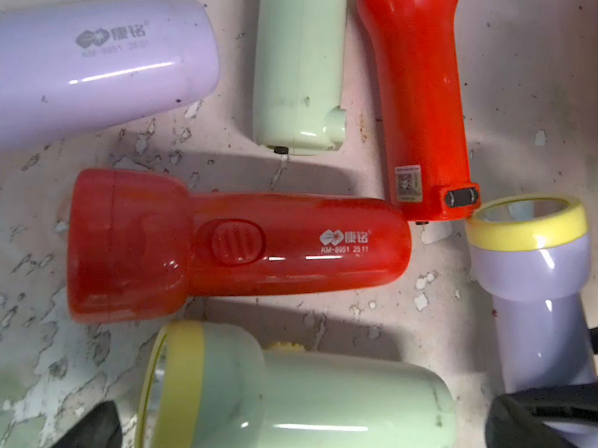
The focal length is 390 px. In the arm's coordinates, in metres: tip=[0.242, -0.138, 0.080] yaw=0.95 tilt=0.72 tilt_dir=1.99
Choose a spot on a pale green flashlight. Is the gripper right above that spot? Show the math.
Pale green flashlight: at (236, 403)
Going straight down, the gripper lands at: (261, 365)
Offset right in the picture ≈ -0.009 m
Offset up in the picture ≈ -0.008 m
Picture right, in the arm's axes = (cos(yaw), sin(yaw)) = (cos(0.95), sin(0.95)) = (0.582, 0.813)
Picture up, in the arm's axes = (-sin(yaw), cos(yaw)) = (-0.813, 0.582)
Move = offset right × picture right + offset up × picture up = -0.009 × (0.582, 0.813) + (-0.008) × (-0.813, 0.582) = (0.001, -0.012) m
New position = tip + move = (0.242, -0.138) + (0.001, -0.012) = (0.243, -0.150) m
Length of the move = √(0.001² + (-0.012)²) = 0.012 m
Lined up (within 0.02 m)? 0.012 < 0.02, so yes
